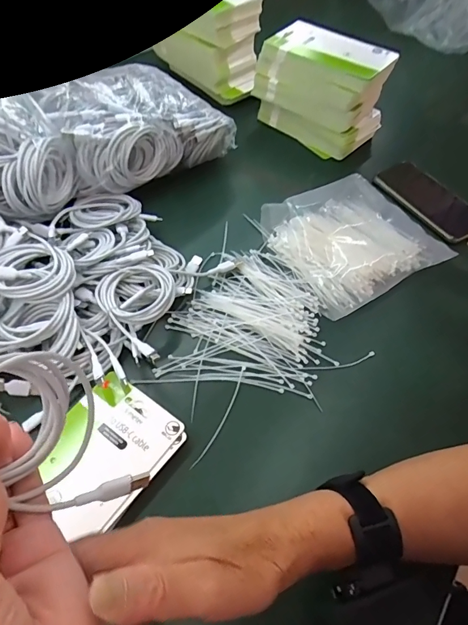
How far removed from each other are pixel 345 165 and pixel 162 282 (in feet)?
1.228

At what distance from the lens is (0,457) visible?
0.227 meters

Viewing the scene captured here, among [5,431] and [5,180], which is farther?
[5,180]

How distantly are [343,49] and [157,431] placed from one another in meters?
0.559

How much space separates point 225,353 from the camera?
17.85 inches

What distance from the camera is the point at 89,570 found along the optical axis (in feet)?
0.766

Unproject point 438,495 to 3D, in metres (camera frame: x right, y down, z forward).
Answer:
(0.146, 0.130, 0.297)

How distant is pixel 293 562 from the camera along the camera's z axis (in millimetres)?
252

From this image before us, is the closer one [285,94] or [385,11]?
[285,94]

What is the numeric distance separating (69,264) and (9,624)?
0.329m

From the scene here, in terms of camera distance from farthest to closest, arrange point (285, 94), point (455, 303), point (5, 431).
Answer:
point (285, 94), point (455, 303), point (5, 431)

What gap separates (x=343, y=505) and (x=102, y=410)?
0.775 ft

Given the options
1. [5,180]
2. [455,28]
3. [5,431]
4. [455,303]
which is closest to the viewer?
[5,431]

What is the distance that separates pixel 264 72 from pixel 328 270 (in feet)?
1.103

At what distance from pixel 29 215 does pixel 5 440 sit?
320mm

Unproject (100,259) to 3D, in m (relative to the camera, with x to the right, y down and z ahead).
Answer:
(-0.149, -0.059, 0.464)

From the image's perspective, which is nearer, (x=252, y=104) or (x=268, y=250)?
(x=268, y=250)

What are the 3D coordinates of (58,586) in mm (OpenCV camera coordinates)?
(-90, 141, 214)

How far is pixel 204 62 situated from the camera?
64.7 centimetres

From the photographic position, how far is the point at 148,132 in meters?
0.514

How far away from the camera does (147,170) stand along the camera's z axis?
1.778ft

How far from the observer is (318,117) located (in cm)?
60.2

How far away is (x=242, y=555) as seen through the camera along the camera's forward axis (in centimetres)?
24.1
